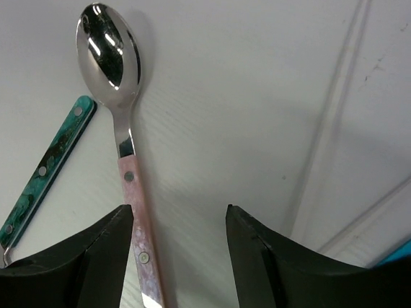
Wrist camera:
Which direction, left or right, aligns the end effector with the pink-handled silver spoon located at (138, 239)? left
